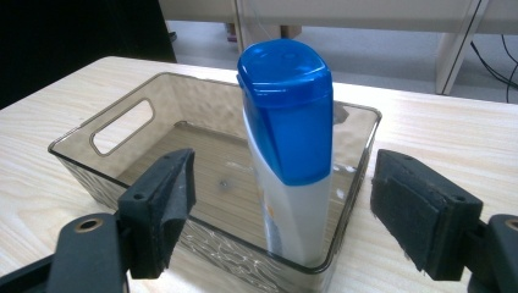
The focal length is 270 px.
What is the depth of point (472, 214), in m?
0.065
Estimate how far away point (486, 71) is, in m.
1.526
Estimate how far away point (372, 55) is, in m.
1.818
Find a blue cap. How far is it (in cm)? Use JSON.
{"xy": [285, 73], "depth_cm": 9.4}
